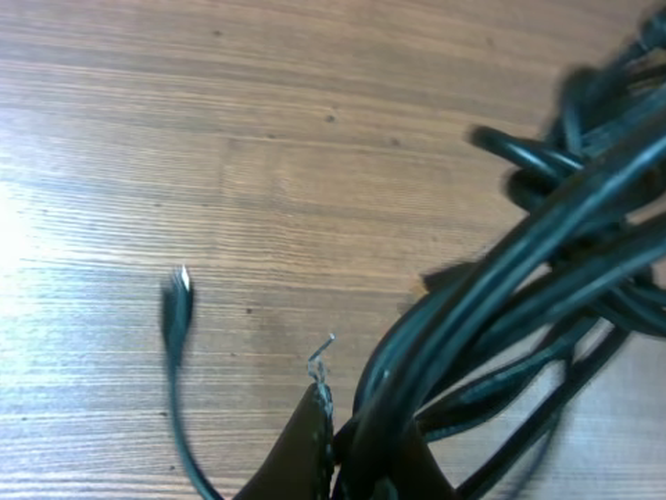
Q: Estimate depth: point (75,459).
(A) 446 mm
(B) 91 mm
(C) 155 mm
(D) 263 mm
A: (D)
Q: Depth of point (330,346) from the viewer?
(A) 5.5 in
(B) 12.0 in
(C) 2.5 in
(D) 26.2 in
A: (B)
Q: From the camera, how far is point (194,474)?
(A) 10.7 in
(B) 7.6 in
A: (A)
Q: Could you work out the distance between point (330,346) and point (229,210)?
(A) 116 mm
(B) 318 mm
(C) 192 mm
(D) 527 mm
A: (A)
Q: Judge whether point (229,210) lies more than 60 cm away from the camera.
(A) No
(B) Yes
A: (A)
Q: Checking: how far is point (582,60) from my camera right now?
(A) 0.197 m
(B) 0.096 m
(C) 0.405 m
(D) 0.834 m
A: (C)
